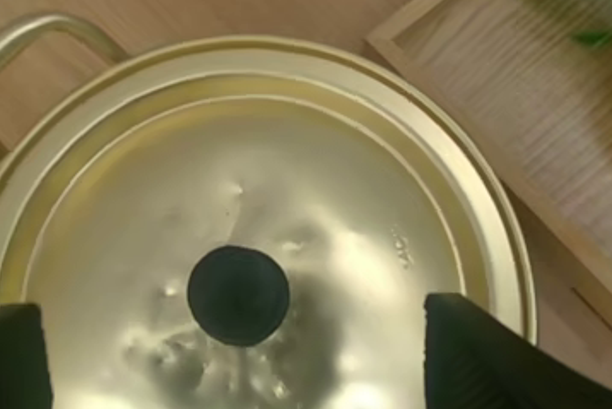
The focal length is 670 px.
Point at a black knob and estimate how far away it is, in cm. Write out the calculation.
Position in the image: (238, 290)
Opposite edges: (203, 258), (274, 330)
Span in the image = √((274 − 203)² + (330 − 258)²) = 101 px
True span ≈ 2.7 cm
Distance from the camera = focal length × true span / span in the image = 670 × 2.7 / 101 = 17.9 cm
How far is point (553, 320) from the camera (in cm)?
26.6
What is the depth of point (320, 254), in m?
0.20
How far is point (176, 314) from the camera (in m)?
0.19
